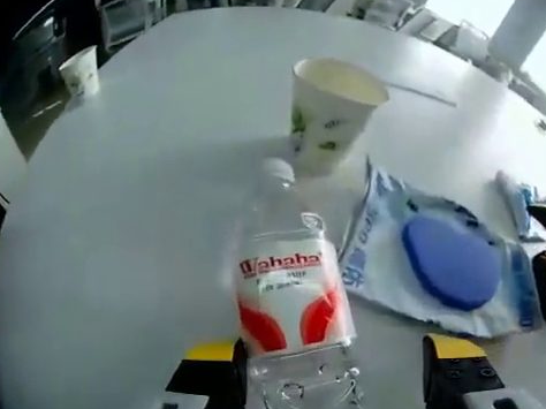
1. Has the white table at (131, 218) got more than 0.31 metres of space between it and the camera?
No.
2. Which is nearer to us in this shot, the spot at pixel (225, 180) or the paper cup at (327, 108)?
The paper cup at (327, 108).
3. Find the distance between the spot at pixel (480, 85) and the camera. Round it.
~0.52 metres.
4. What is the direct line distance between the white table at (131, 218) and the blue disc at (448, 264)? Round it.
~0.25 metres.
